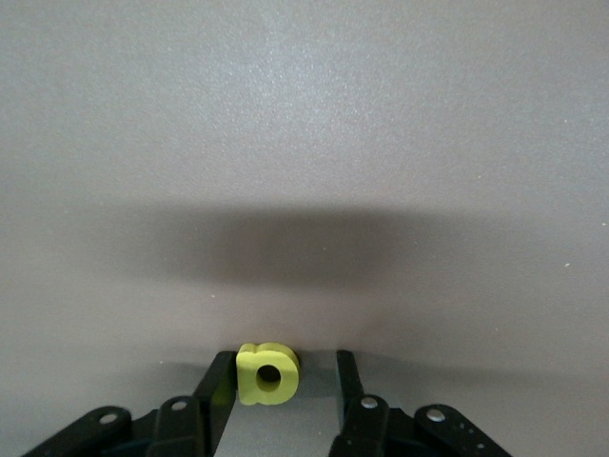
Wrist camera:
The 3D distance between the spot at <267, 413> and the yellow letter seen at <267, 373> comes to 2.0 centimetres.
Along the camera's viewing axis, the yellow letter seen at <267, 373> is 15.5 centimetres out.
The direct distance between the spot at <163, 347> and the spot at <342, 269> works out to 8.1 centimetres.
The z-distance from the camera to the spot at <515, 236> is 14.7 centimetres.
